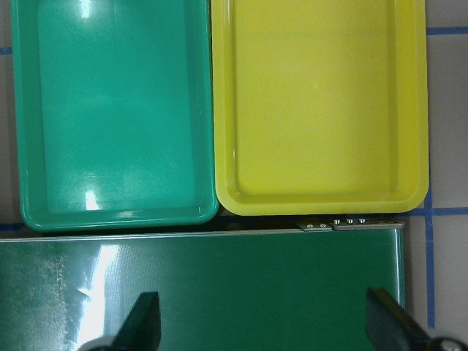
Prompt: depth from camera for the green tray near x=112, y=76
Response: About 45.1cm

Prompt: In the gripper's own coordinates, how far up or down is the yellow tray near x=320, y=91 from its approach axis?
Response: Up: 13.5cm

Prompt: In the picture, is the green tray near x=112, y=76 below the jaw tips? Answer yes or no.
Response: No

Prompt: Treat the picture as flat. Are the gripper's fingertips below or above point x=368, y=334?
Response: Above

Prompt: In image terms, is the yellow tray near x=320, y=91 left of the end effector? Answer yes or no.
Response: No

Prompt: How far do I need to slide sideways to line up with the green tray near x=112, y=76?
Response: Left: 17.5cm

